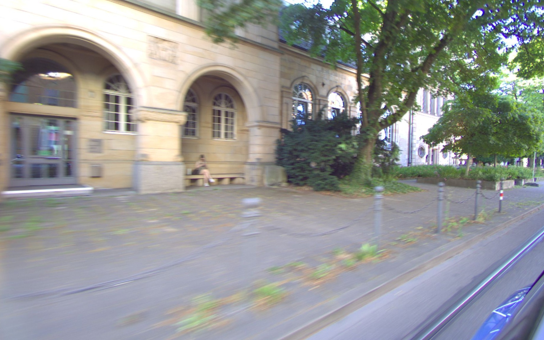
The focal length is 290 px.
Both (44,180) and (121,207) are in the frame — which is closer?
(121,207)

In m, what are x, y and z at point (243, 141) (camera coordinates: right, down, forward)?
(-1.45, -1.38, 14.91)

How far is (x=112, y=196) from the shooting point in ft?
28.4

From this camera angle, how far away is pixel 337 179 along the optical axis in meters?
13.6

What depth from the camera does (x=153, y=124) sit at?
32.4 feet

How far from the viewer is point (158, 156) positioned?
33.0ft

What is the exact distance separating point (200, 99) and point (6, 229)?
9.40 m

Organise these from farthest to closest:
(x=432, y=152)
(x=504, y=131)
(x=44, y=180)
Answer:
(x=432, y=152), (x=504, y=131), (x=44, y=180)

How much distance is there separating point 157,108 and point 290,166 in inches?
215

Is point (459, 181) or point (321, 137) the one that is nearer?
point (321, 137)

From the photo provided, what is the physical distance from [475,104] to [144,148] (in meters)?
17.3

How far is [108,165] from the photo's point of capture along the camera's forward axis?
35.8 ft

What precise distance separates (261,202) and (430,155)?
81.6ft

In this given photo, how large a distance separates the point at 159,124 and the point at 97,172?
2965 millimetres

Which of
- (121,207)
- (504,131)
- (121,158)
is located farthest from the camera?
(504,131)

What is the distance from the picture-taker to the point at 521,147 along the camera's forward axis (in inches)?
696

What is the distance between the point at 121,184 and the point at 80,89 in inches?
140

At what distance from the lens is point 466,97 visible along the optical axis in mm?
16186

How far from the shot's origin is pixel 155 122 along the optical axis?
993 cm

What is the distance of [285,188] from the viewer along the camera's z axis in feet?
39.3

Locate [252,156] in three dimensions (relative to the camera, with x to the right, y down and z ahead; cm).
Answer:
(-88, -58, 1323)

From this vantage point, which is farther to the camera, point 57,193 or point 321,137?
point 321,137

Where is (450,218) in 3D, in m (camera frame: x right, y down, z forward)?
(4.41, 1.16, 7.38)
